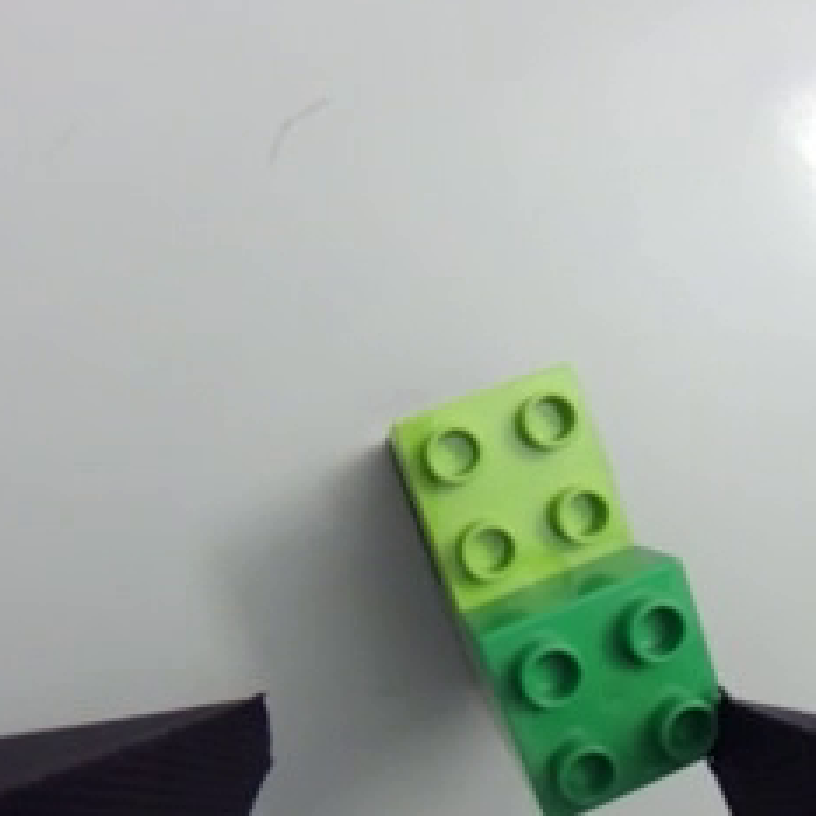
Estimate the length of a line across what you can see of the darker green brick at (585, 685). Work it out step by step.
Real span ~ 3.0 cm
Edges: (506, 720), (702, 635)
Span in the image = sqrt((702 - 506)**2 + (720 - 635)**2) = 214 px
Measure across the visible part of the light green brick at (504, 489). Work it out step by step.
Real span ~ 3.1 cm
Edges: (419, 520), (604, 454)
Span in the image = sqrt((604 - 419)**2 + (520 - 454)**2) = 196 px
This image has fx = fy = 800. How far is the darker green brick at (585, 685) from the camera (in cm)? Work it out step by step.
Depth = focal length * real span / span in the image = 800 * 3.0 / 214 = 11.2 cm
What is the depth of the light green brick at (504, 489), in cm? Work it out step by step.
Depth = focal length * real span / span in the image = 800 * 3.1 / 196 = 12.7 cm
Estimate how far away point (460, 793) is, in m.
0.190
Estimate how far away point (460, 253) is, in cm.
18.0
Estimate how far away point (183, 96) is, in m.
0.173
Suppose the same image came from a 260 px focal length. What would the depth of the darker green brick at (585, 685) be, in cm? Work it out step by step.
Depth = focal length * real span / span in the image = 260 * 3.0 / 214 = 3.6 cm
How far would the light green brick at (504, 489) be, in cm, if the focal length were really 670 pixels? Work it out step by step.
Depth = focal length * real span / span in the image = 670 * 3.1 / 196 = 10.6 cm
